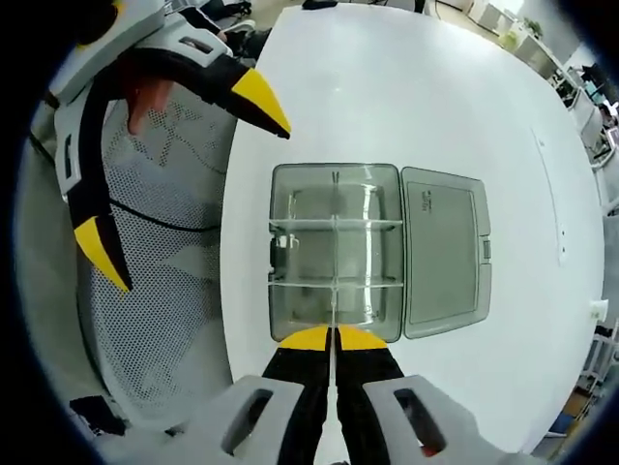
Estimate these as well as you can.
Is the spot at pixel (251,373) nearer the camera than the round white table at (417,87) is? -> Yes
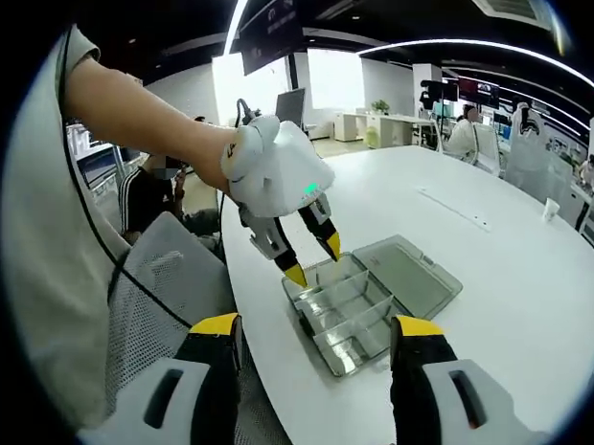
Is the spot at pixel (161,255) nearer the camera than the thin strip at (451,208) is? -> Yes
